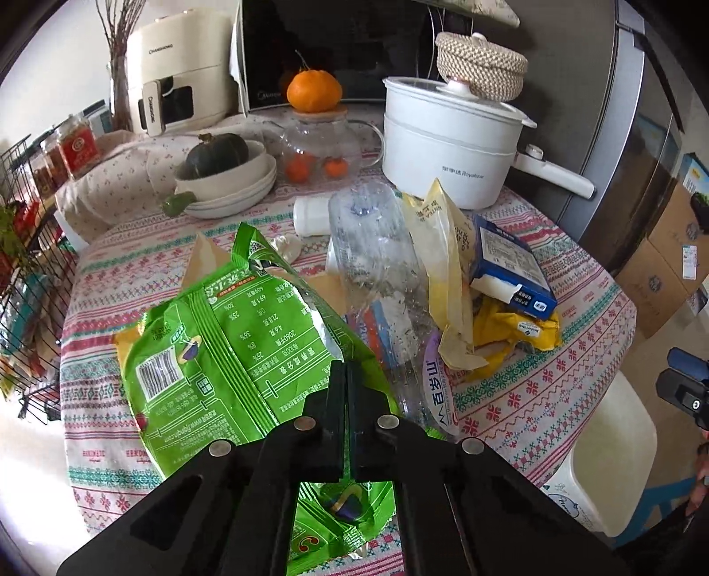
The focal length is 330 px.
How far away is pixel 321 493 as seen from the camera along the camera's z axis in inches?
4.08

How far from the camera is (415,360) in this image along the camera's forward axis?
16.4 centimetres

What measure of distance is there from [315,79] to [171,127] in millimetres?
328

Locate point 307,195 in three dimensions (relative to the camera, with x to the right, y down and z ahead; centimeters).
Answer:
(-6.2, -16.4, 40.7)

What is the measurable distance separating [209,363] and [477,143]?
1.246 ft

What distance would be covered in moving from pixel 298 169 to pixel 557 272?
17.52 inches

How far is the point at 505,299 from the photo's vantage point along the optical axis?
222 millimetres

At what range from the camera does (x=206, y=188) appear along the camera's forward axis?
0.317 metres

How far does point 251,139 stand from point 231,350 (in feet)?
1.353

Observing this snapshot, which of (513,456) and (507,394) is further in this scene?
(507,394)

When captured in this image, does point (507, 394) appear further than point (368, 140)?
No

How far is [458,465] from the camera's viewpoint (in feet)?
0.179

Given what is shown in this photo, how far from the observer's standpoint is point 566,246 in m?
0.365

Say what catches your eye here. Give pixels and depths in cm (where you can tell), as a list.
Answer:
- clear plastic bottle (381, 275)
- green snack bag (231, 350): 13.6 cm

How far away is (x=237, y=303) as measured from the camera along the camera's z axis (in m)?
0.148

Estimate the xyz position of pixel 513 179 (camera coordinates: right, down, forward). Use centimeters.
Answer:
(43.7, -31.6, 57.2)

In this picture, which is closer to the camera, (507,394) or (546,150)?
(507,394)

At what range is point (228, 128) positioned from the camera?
416 mm
